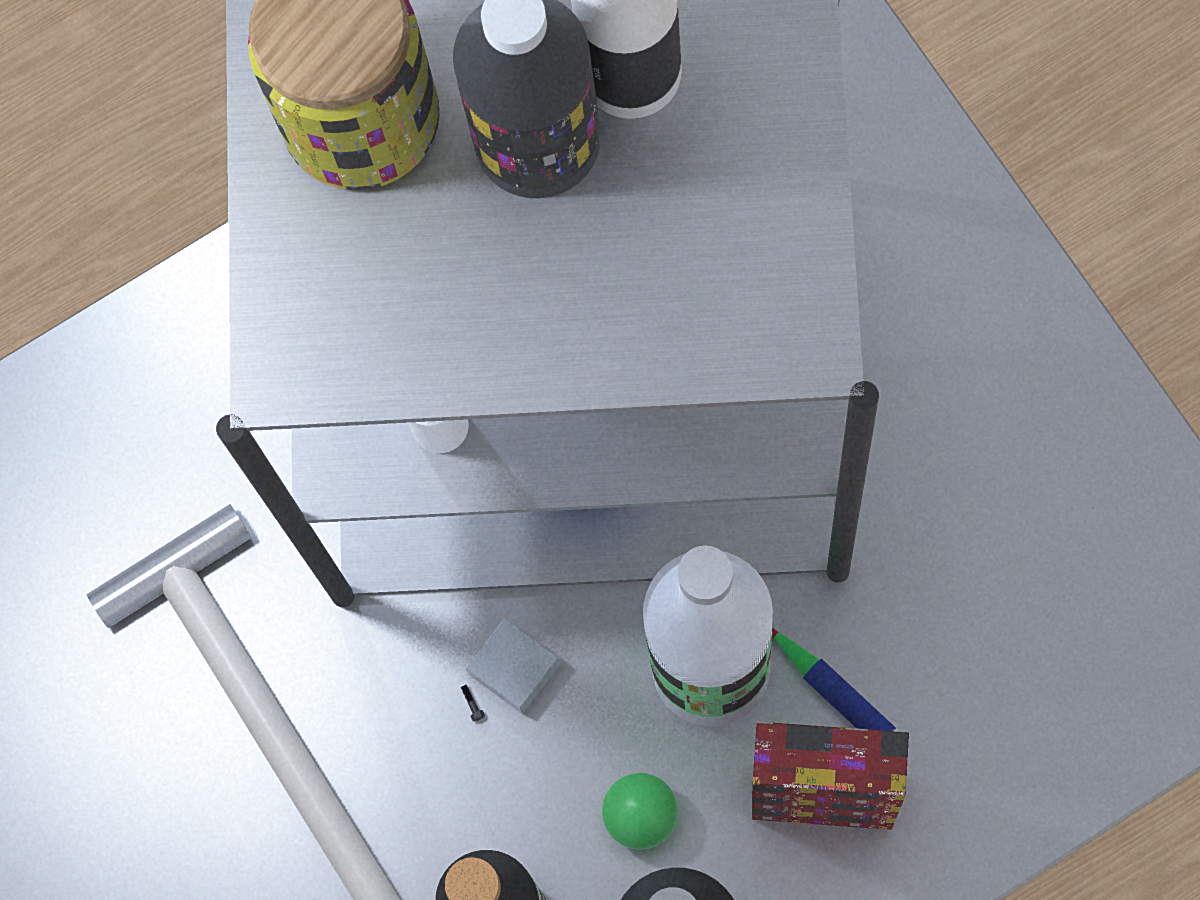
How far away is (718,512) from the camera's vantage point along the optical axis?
6.269 ft

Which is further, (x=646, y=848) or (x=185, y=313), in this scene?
(x=185, y=313)

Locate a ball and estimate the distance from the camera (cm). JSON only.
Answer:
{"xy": [639, 811], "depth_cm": 182.4}

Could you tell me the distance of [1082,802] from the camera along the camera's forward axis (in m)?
1.86

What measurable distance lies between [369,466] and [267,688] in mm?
243

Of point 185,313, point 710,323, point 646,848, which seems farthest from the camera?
point 185,313

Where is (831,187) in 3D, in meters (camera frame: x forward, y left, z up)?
(1.513, -0.120, 0.136)

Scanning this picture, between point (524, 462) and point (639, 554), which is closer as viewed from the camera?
point (524, 462)

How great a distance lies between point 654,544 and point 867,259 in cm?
24.2

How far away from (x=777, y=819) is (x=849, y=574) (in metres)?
0.17

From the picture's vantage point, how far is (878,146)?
1975 mm

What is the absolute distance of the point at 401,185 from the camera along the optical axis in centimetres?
152.5

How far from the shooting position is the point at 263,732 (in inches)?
73.68

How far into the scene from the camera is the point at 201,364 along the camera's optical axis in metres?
1.96

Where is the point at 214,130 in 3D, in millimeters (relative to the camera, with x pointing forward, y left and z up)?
(2912, 383, 318)

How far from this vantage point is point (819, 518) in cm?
190.6

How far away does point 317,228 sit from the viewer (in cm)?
152.1

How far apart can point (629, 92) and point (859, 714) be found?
1.748 ft

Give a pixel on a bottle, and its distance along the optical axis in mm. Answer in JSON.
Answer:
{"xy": [528, 95], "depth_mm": 1398}
